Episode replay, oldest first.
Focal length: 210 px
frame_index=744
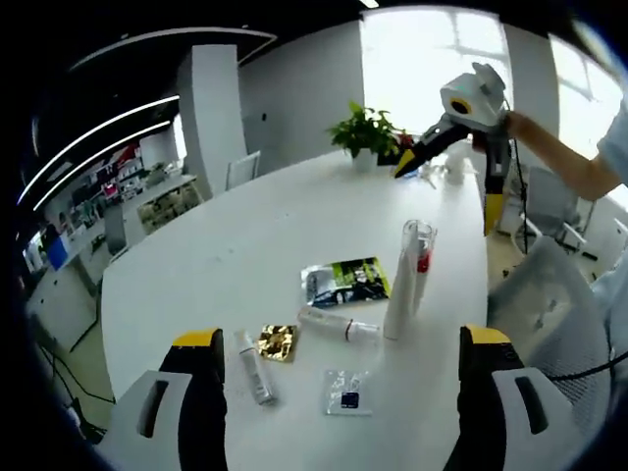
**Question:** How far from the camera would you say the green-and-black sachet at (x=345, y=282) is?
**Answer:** 38.2 cm.

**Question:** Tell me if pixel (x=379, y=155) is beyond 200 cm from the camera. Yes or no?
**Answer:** No.

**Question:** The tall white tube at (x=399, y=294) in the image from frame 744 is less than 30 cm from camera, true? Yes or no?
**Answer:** Yes.

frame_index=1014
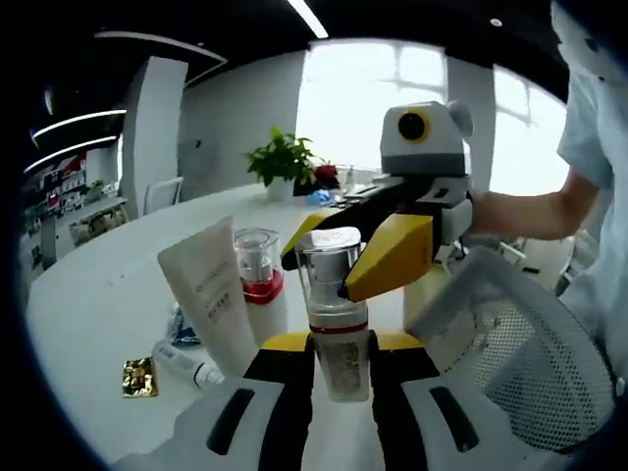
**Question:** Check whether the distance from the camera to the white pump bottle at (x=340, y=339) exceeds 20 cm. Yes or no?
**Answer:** No.

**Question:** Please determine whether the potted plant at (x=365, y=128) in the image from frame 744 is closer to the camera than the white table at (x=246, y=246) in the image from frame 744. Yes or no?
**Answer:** No.

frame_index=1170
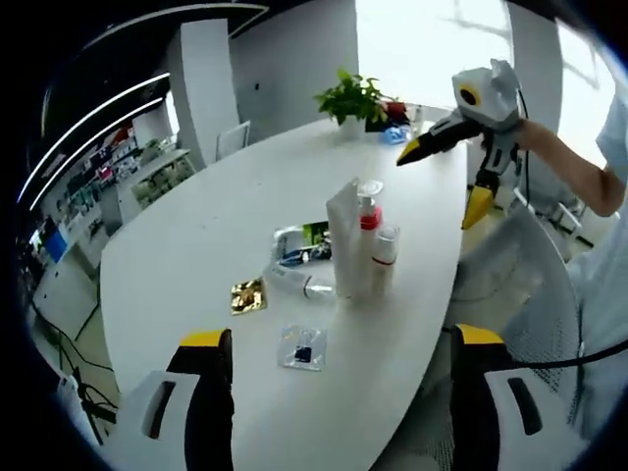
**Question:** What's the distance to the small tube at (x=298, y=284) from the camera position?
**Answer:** 30.9 cm.

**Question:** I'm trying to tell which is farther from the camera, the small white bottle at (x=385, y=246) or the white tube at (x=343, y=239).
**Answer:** The small white bottle.

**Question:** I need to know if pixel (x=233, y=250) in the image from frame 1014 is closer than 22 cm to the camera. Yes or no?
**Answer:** Yes.

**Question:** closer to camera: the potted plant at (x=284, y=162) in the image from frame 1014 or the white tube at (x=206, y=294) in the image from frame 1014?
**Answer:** The white tube.

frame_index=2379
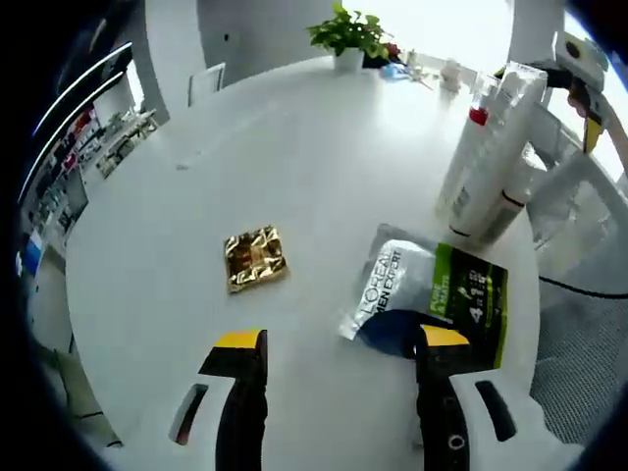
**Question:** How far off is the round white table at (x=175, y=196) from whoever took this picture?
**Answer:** 25.0 cm.

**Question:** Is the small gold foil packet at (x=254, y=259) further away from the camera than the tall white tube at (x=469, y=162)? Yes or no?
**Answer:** Yes.

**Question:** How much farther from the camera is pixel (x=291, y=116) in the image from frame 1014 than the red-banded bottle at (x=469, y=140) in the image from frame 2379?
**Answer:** 194.3 cm.

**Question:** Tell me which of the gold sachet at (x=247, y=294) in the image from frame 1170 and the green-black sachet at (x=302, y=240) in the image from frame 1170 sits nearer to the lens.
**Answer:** The gold sachet.

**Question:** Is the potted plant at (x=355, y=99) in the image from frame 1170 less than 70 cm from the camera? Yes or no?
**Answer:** No.

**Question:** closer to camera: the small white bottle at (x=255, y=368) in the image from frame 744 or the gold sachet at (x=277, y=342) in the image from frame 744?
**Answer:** The small white bottle.

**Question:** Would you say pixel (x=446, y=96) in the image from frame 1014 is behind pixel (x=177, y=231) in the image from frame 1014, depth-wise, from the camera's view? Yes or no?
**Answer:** Yes.

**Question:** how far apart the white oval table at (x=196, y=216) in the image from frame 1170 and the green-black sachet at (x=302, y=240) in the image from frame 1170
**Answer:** 39.3 cm.

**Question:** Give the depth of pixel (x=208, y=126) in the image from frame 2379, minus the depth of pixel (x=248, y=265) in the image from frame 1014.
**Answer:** 26.0 cm.

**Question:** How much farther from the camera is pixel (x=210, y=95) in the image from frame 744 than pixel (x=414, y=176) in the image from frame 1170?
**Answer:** 109.7 cm.

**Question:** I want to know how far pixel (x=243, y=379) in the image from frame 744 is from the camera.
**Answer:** 22.7 cm.

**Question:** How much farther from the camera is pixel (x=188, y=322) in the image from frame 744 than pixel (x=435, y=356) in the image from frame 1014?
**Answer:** 10.0 cm.

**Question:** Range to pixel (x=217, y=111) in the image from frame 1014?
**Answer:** 213.4 cm.

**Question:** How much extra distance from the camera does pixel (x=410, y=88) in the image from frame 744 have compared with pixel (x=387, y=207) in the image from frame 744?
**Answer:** 105.4 cm.

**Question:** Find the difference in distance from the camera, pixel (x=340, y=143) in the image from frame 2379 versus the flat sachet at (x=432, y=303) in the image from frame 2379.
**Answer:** 14.1 cm.

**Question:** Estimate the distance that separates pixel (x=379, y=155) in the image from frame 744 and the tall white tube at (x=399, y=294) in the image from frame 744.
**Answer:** 108.8 cm.

